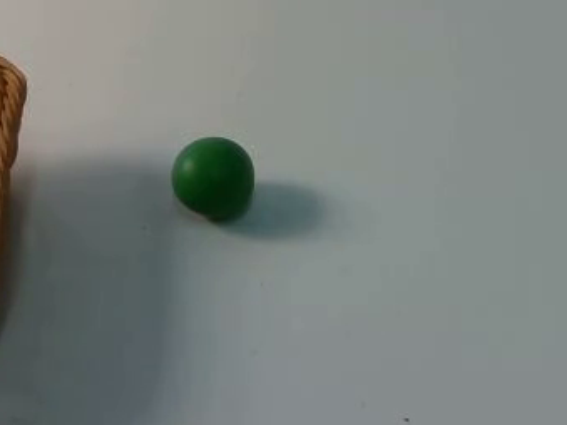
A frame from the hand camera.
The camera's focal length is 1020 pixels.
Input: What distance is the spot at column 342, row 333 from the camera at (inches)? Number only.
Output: 19.5
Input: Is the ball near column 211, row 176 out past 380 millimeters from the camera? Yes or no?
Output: yes
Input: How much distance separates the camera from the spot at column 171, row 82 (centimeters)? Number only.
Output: 65.3
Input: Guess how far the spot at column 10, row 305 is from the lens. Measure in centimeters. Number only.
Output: 53.2
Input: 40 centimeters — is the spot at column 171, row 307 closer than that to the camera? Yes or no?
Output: no
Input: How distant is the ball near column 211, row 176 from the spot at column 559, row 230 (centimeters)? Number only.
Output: 18.4
